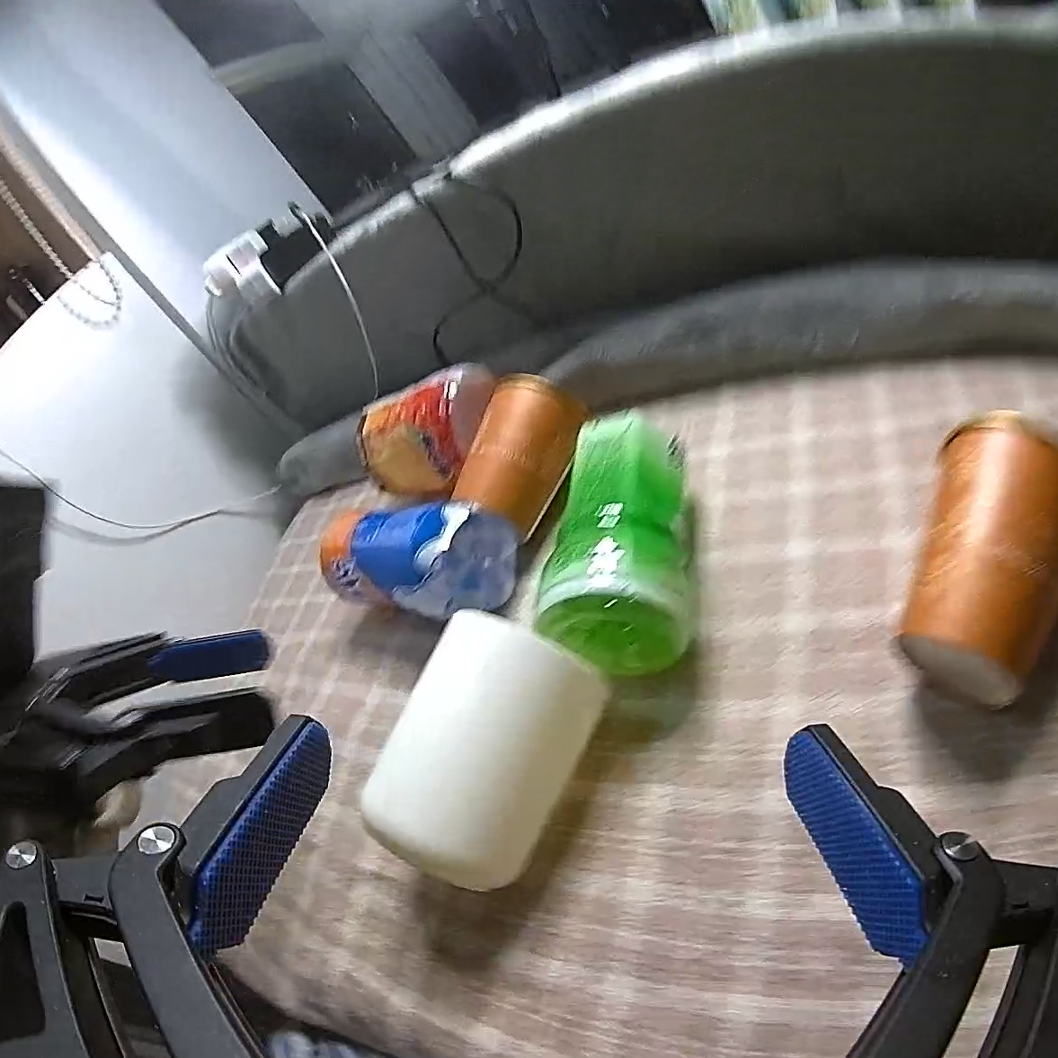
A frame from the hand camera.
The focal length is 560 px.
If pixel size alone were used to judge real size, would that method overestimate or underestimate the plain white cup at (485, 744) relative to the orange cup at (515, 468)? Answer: Overestimate
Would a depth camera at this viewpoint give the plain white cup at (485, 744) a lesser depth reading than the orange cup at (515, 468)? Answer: Yes
